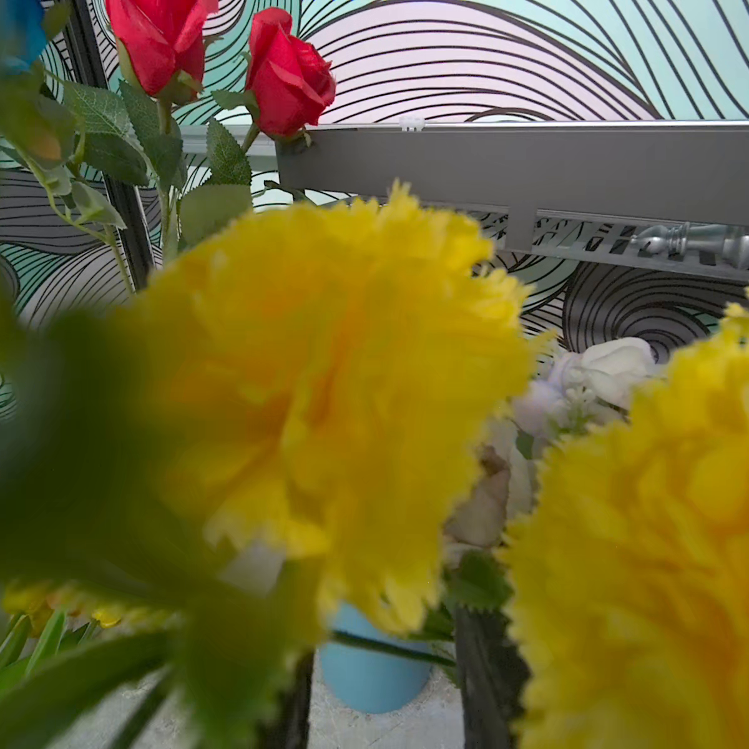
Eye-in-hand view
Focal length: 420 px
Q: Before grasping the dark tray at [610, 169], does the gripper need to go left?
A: No.
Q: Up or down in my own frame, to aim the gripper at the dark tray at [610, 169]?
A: Up.
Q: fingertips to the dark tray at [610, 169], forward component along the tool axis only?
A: Roughly 6.8 in.
